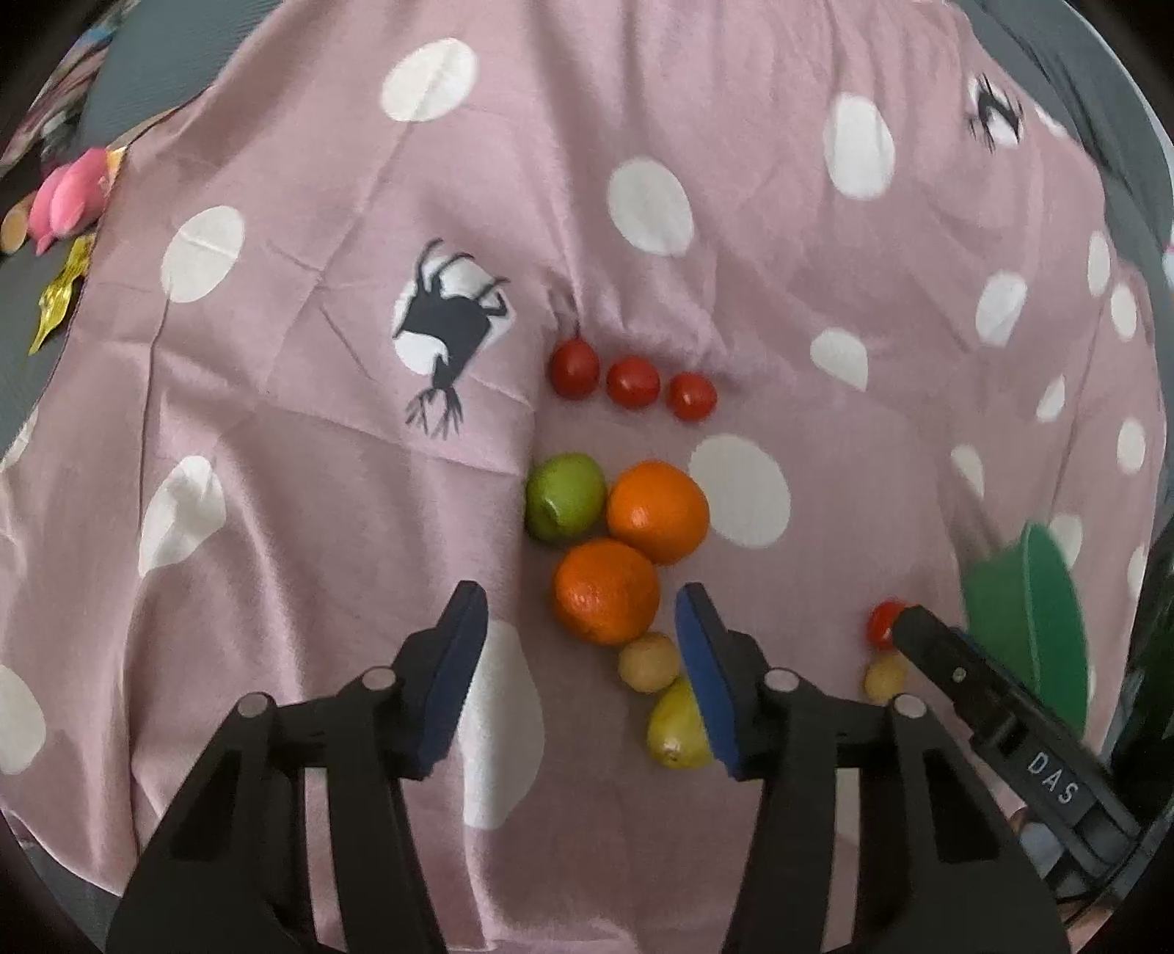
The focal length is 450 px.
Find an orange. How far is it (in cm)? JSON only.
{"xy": [658, 511], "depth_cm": 17.3}
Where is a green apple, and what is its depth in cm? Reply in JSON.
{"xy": [564, 488], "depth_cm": 17.5}
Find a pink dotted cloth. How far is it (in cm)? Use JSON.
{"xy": [821, 207], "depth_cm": 23.4}
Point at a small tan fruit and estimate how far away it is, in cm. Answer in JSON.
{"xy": [650, 660], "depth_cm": 15.8}
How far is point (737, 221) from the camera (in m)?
0.261
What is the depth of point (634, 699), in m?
0.168
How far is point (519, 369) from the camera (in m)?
0.190
